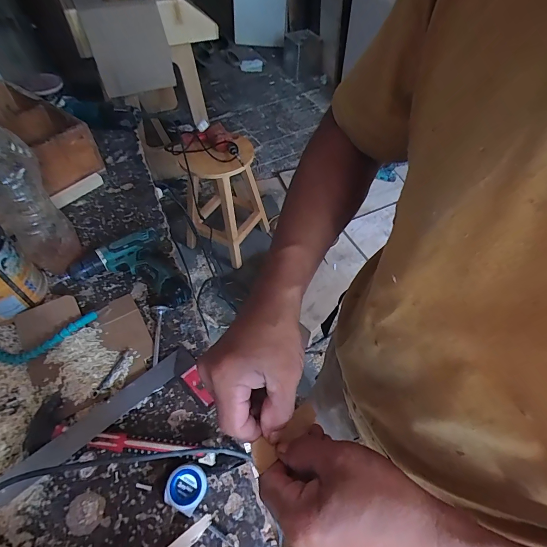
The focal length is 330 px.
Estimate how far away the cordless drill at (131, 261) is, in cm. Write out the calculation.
Edges: (75, 262), (190, 298)
Actual size across the view ≈ 23.3 cm
Size in the image = √((190 − 75)² + (298 − 262)²) = 121 px
Distance from the camera = focal length × actual size ÷ size in the image = 330 × 23.3 ÷ 121 = 63.5 cm
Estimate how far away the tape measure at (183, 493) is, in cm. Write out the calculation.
Edges: (199, 466), (173, 508)
Actual size across the view ≈ 6.8 cm
Size in the image = √((199 − 173)² + (508 − 466)²) = 49 px
Distance from the camera = focal length × actual size ÷ size in the image = 330 × 6.8 ÷ 49 = 45.8 cm
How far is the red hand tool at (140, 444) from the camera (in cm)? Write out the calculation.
Edges: (90, 441), (195, 447)
Actual size across the view ≈ 15.4 cm
Size in the image = √((195 − 90)² + (447 − 441)²) = 105 px
Distance from the camera = focal length × actual size ÷ size in the image = 330 × 15.4 ÷ 105 = 48.4 cm
